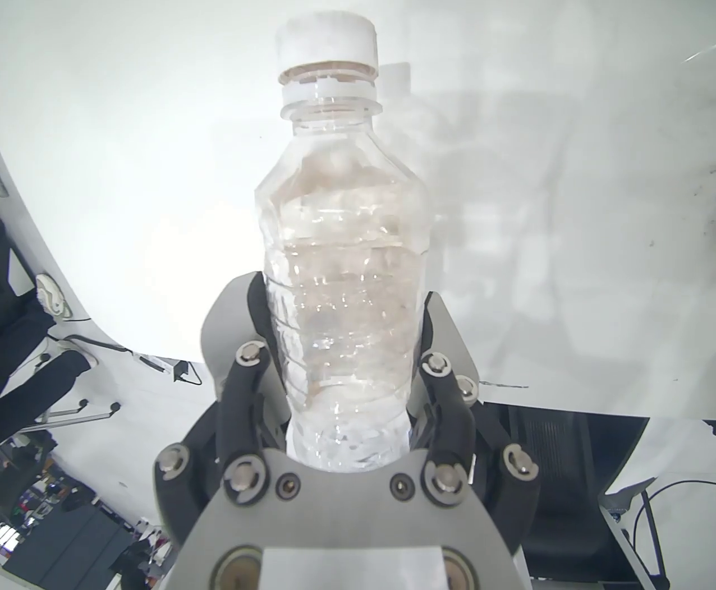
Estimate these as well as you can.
When the surface at (119, 524) and the surface at (512, 43) are compared by distance to the camera, the closer is the surface at (512, 43).
The surface at (119, 81) sits 130 millimeters from the camera.
The surface at (121, 150) appears at a camera distance of 151 millimeters.
The depth of the surface at (278, 107) is 124 millimeters.
The estimated depth of the surface at (342, 75) from the camera is 79 millimeters.
The surface at (362, 300) has a depth from the camera of 88 millimeters.
